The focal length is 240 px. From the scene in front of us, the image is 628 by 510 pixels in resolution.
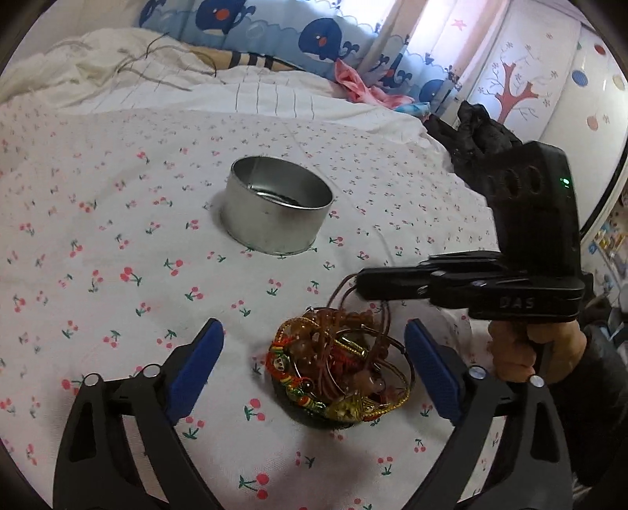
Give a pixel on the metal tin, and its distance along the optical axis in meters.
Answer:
(276, 210), 0.174 meters

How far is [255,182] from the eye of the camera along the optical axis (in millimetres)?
243

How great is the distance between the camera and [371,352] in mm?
144

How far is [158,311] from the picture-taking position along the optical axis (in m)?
0.130

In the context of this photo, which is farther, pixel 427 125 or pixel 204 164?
pixel 427 125

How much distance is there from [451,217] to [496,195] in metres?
0.297

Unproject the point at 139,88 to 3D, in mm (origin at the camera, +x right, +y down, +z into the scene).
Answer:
(-445, -432, 384)

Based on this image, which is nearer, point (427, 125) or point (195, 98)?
point (195, 98)

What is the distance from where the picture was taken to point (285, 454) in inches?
3.83

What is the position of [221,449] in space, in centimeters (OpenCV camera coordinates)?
(-4.6, 9.8, 8.7)

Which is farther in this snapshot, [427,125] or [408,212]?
[427,125]

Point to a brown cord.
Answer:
[334, 292]

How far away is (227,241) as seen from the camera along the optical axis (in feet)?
0.622

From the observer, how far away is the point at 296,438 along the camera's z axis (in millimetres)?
107

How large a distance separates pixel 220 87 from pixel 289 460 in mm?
682

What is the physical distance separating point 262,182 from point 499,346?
0.915 feet

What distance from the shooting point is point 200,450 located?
3.22 inches

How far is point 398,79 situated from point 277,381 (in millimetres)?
1420

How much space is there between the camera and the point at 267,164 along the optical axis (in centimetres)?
23.9
